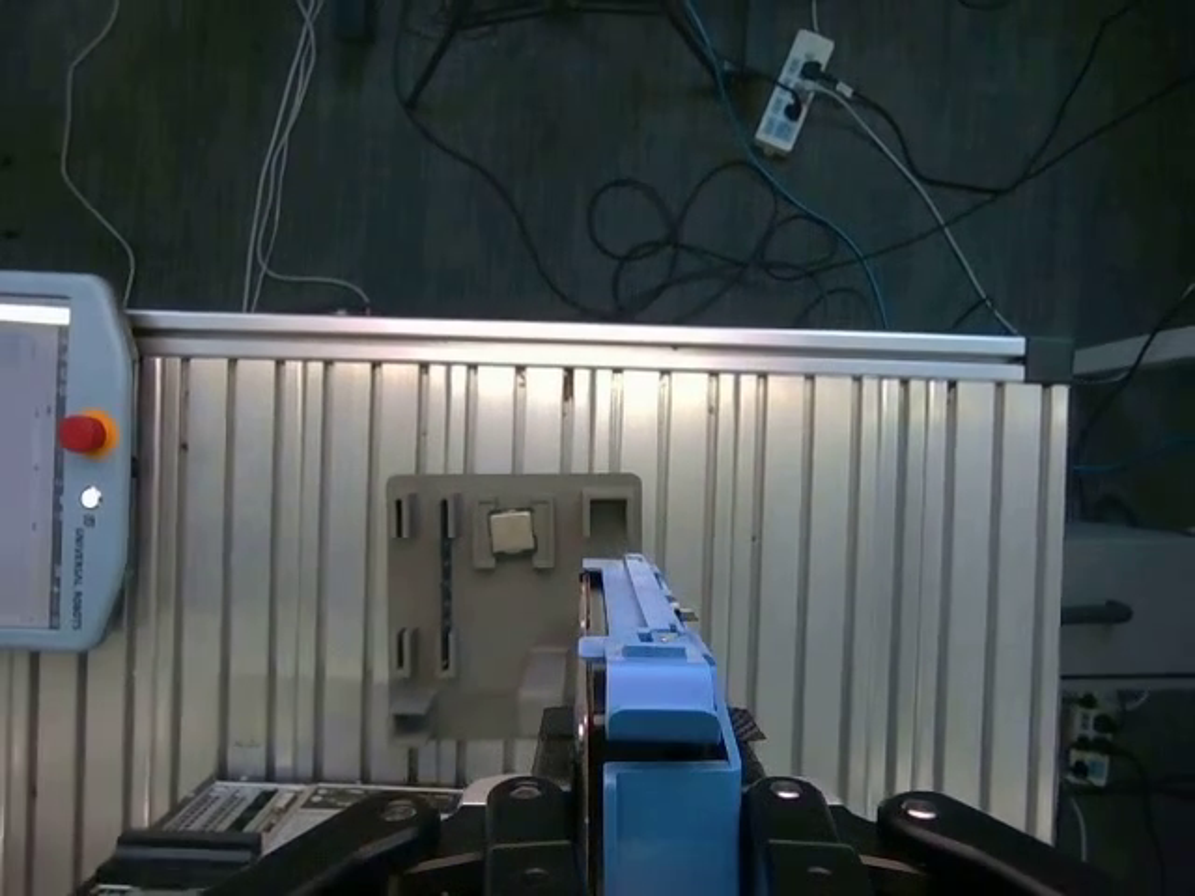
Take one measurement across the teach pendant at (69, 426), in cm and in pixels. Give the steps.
Real size ≈ 29.4 cm
Endpoints: (69, 273), (69, 650)
Apparent size = 650 − 273 = 377 px
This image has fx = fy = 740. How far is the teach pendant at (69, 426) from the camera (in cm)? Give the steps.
Depth = focal length × real size / apparent size = 740 × 29.4 / 377 = 57.7 cm
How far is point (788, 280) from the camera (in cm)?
145.0
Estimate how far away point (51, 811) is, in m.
0.611
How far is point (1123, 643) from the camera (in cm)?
106.1
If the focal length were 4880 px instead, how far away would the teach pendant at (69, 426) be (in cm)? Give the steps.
Depth = focal length × real size / apparent size = 4880 × 29.4 / 377 = 380.6 cm
